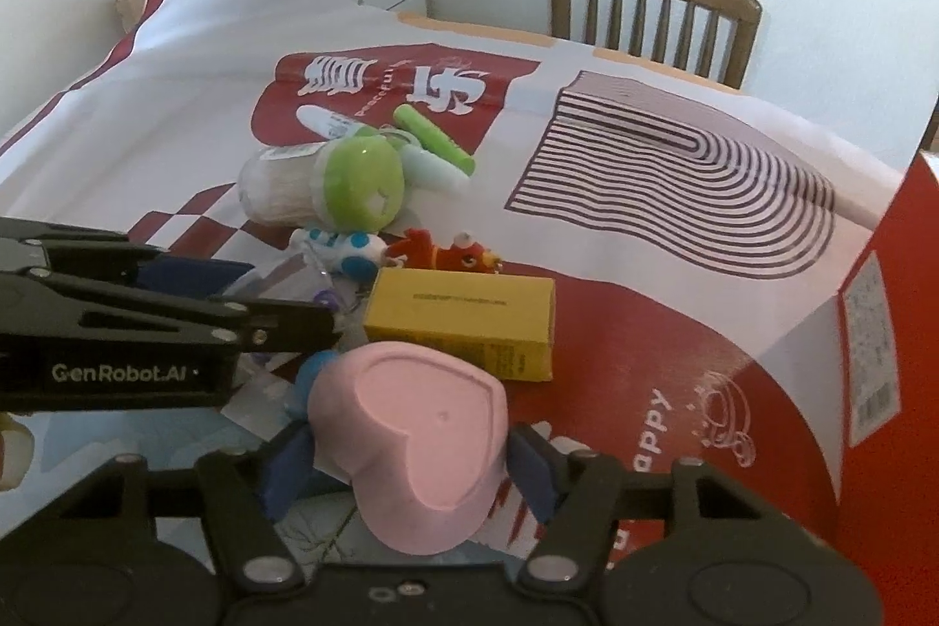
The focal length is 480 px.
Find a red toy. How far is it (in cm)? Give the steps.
Position in the image: (413, 252)
Opposite edges: (388, 246), (495, 254)
Apparent size = √((495 - 388)² + (254 - 246)²) = 107 px
True size ≈ 4.7 cm
Distance = focal length · true size / apparent size = 480 · 4.7 / 107 = 21.1 cm
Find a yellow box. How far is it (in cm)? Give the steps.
Position in the image: (495, 322)
Opposite edges: (365, 318), (553, 330)
Apparent size = √((553 - 365)² + (330 - 318)²) = 188 px
True size ≈ 7.1 cm
Distance = focal length · true size / apparent size = 480 · 7.1 / 188 = 18.1 cm
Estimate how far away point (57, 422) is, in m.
0.202
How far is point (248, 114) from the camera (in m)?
0.363
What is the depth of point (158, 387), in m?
0.103
